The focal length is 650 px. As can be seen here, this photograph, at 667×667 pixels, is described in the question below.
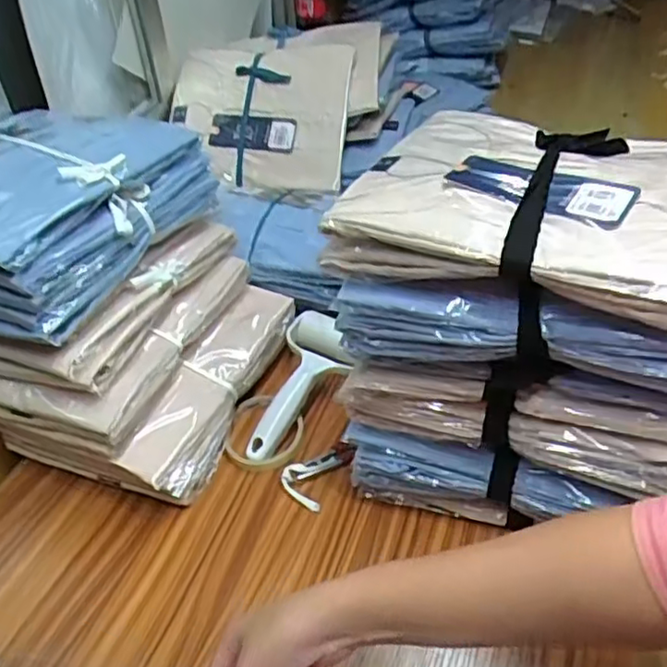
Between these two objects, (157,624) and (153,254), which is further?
(153,254)

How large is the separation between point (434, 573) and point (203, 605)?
0.806ft

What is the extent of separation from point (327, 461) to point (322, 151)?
1.358 feet

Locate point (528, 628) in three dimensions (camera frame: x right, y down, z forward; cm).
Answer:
(11.2, 16.9, 37.3)

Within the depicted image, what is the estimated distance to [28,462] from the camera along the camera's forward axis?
2.129ft

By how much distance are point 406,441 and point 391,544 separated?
107 mm

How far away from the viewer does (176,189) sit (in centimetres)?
62.4

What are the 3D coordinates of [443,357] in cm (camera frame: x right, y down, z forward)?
(7.8, 1.7, 46.2)

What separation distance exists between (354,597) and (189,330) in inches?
12.82

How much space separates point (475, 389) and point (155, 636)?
1.053 ft

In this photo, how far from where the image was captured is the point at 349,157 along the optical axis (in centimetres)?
88.5

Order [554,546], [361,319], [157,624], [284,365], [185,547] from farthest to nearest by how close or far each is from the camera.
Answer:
[284,365]
[185,547]
[157,624]
[361,319]
[554,546]

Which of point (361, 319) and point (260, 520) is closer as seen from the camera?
point (361, 319)

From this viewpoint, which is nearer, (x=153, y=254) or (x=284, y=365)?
(x=153, y=254)

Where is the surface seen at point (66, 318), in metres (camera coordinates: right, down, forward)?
(-0.212, -0.012, 0.517)

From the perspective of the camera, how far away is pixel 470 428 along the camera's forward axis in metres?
0.507

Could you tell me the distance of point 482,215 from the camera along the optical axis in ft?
1.381

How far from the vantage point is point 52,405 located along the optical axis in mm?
562

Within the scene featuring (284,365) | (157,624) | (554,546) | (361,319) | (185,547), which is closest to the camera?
(554,546)

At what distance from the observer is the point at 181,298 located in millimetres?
656

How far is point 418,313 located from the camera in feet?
1.457

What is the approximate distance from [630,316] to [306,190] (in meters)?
0.532

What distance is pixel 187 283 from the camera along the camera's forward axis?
647 mm
